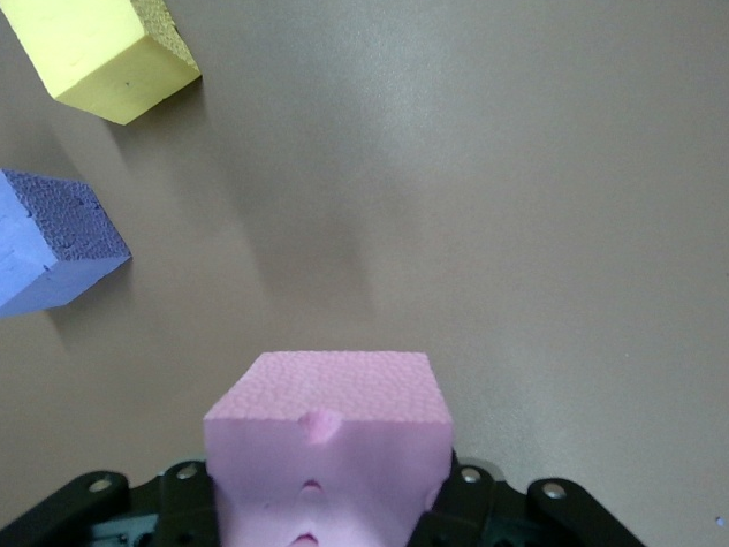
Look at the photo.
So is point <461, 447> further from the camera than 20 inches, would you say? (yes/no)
No.

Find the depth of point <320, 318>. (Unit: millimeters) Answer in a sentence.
The camera is separated from point <320, 318> by 288 millimeters.

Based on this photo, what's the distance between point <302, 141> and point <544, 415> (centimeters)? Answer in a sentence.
A string stretched from point <302, 141> to point <544, 415> would measure 22.9 centimeters.

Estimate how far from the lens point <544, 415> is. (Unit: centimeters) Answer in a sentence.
The distance from the camera to point <544, 415> is 27.9 centimeters.

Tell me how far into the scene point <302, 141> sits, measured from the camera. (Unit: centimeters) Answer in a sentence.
The estimated depth of point <302, 141> from the camera is 27.7 centimeters.

